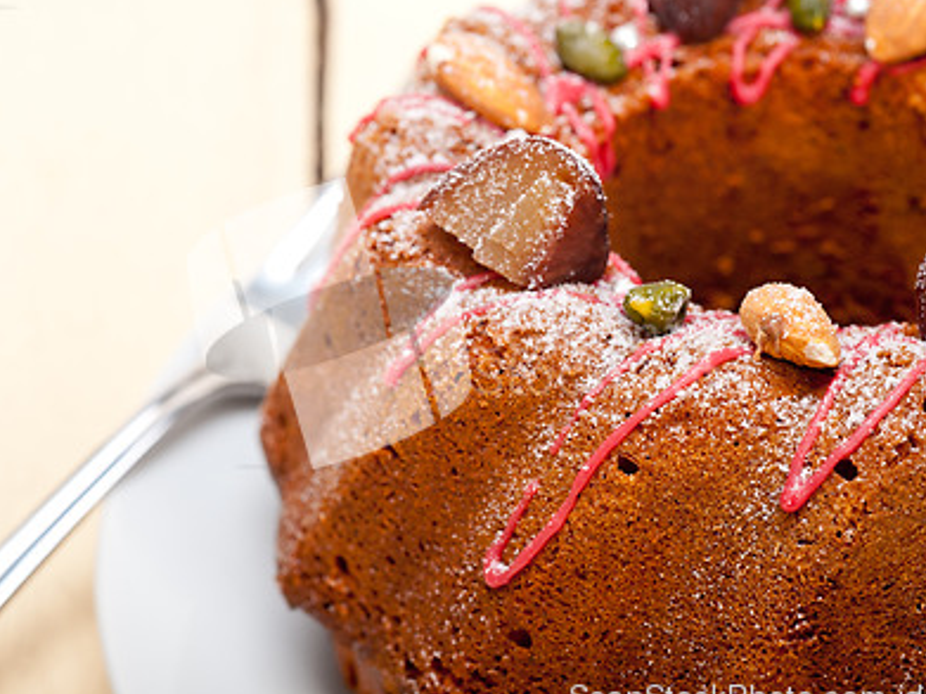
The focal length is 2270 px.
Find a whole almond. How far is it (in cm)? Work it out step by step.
Location: (486, 81)
Opposite edges: (434, 41), (545, 124)
Size in the image = sqrt((545 - 434)^2 + (124 - 41)^2) = 139 px
True size: about 2.1 cm
Distance from the camera = focal length * true size / size in the image = 2270 * 2.1 / 139 = 34.3 cm
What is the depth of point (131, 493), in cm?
38.4
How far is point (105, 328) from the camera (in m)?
0.442
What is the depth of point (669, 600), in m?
0.314
